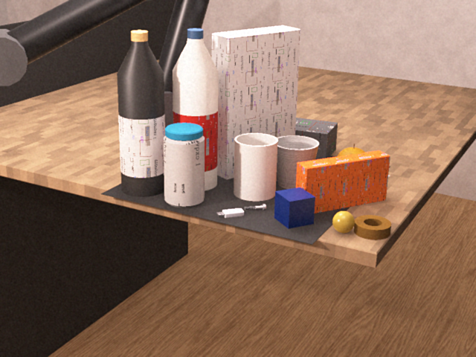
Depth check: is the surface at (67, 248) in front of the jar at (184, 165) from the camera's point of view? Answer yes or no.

No.

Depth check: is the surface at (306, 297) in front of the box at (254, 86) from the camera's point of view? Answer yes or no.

No.

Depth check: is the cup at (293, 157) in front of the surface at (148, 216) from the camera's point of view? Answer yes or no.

Yes.

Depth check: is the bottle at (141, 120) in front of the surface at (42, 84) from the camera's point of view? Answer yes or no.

Yes.

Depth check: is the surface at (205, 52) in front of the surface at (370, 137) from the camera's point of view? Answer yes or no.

Yes.

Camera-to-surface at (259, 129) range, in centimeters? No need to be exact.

Roughly 152 cm.

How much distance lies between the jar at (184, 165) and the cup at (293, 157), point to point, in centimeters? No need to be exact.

Roughly 23 cm.

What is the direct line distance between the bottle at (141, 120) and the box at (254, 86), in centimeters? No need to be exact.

Roughly 26 cm.

